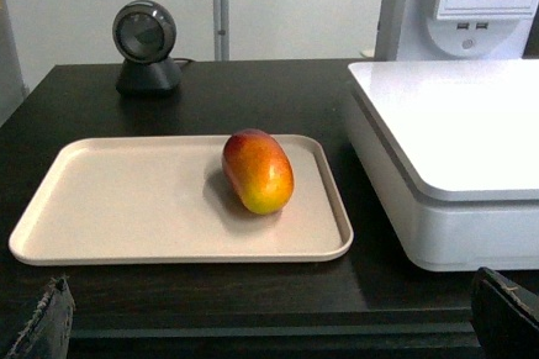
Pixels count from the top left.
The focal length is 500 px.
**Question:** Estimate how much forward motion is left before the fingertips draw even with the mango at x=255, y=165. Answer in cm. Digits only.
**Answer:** 32

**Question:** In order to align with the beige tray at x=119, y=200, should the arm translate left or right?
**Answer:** left

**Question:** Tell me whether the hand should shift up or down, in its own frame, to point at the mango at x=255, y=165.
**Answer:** down

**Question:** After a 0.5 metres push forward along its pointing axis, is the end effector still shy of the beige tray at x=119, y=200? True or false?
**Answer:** False.

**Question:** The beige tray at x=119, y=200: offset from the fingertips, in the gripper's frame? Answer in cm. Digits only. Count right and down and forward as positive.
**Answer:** -11, 21, 34

